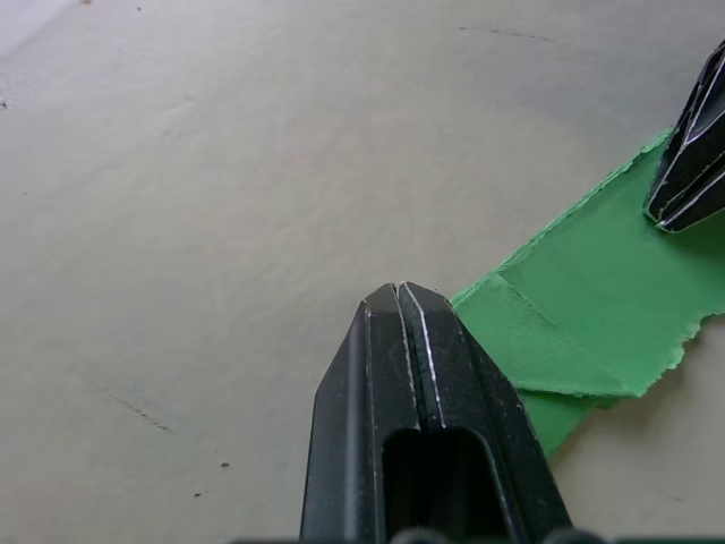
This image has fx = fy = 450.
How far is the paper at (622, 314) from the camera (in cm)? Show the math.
Real size ≈ 4.3 cm
Endpoints: (551, 223), (665, 368)
Size in pixels = √((665 - 551)² + (368 - 223)²) = 184 px
Depth = focal length × real size / size in pixels = 450 × 4.3 / 184 = 10.5 cm
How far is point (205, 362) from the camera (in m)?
0.096
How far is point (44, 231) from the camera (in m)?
0.111
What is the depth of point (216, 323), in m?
0.101
